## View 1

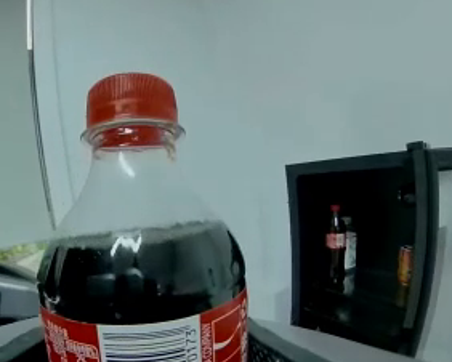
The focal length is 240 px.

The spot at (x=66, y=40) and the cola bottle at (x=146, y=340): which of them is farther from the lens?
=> the spot at (x=66, y=40)
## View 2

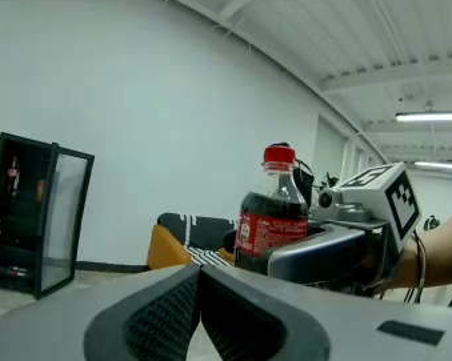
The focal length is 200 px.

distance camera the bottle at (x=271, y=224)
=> 16.4 centimetres
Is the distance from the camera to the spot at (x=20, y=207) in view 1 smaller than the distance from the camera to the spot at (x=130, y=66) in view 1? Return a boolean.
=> true
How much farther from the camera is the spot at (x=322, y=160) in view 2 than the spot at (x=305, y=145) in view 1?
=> 218.4 centimetres
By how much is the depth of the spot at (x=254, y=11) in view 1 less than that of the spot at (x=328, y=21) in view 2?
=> 47.2 centimetres
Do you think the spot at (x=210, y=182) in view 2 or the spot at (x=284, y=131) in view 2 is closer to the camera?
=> the spot at (x=210, y=182) in view 2
